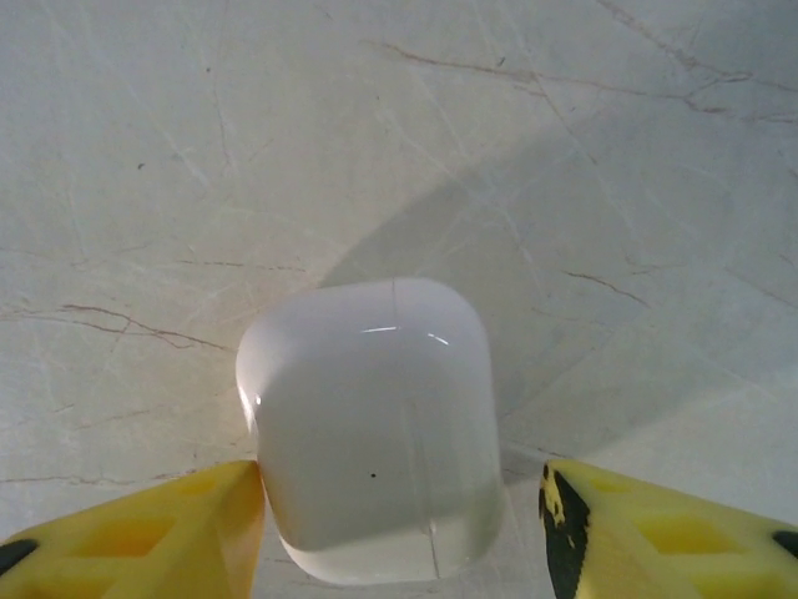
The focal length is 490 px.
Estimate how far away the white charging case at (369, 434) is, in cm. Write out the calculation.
True span ≈ 4.5 cm
Opposite edges: (258, 450), (495, 418)
Span in the image = √((495 − 258)² + (450 − 418)²) = 239 px
Depth = focal length × true span / span in the image = 490 × 4.5 / 239 = 9.2 cm
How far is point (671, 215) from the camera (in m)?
0.090
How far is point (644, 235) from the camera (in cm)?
9.1
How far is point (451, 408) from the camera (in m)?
0.087
